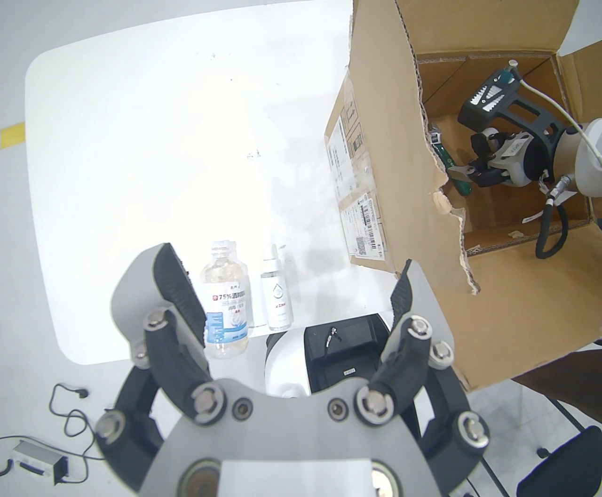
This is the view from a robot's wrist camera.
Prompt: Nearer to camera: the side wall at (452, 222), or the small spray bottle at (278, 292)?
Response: the side wall

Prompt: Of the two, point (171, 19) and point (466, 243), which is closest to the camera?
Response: point (466, 243)

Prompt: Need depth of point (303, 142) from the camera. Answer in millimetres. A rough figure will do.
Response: about 398 mm

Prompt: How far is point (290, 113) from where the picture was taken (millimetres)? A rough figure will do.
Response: about 395 mm

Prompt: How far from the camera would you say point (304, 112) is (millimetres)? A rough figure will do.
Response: about 397 mm

